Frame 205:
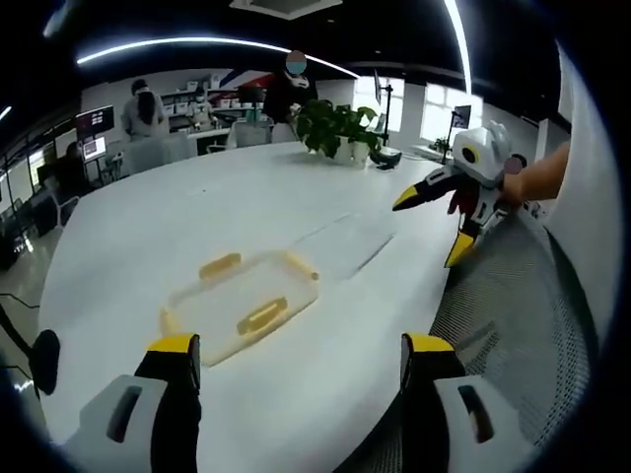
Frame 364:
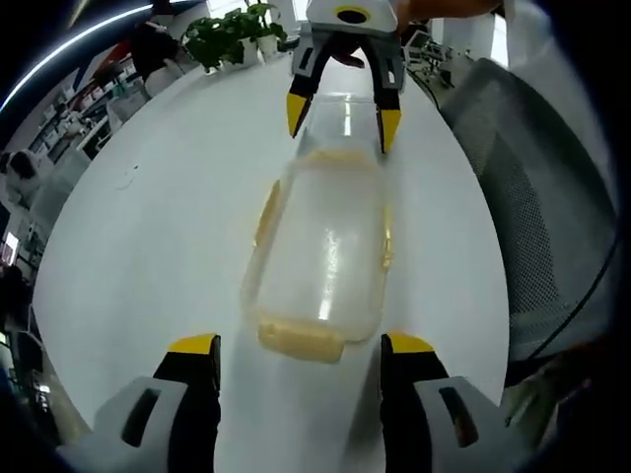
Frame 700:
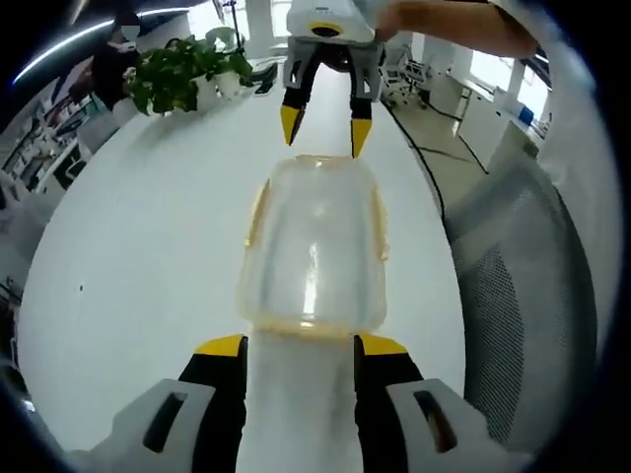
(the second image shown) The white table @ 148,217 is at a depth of 22.9 cm.
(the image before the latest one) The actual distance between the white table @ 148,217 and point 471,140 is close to 53.6 cm.
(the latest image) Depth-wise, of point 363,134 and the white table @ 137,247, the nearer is point 363,134.
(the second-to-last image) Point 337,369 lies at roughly 13.2 cm from the camera.
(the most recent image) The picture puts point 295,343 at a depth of 18.7 cm.
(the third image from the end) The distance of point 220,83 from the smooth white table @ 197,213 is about 498.8 cm.
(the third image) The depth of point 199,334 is 18.7 cm.
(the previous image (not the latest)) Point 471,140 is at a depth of 25.6 cm.
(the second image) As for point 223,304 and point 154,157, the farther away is point 154,157.
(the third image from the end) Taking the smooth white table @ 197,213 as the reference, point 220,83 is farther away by 304.1 cm.
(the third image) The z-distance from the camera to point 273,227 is 26.3 cm.
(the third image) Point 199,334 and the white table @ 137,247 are 18.7 cm apart.
